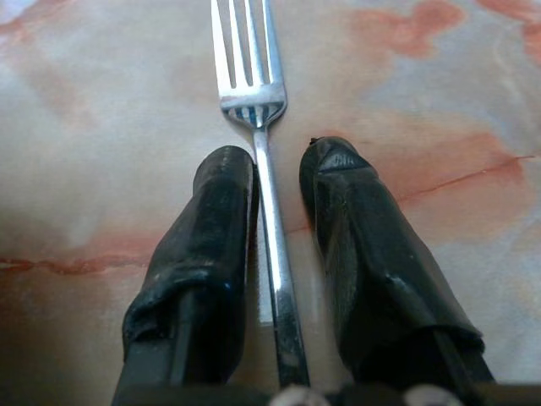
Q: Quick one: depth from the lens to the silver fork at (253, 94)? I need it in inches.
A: approximately 4.6 in
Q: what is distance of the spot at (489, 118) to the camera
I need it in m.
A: approximately 0.108 m
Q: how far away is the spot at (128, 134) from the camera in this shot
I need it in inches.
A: approximately 4.6 in
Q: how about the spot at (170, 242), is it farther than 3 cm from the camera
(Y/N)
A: Y
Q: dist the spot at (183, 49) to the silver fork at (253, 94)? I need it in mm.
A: approximately 38 mm
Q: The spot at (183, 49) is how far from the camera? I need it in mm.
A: approximately 129 mm
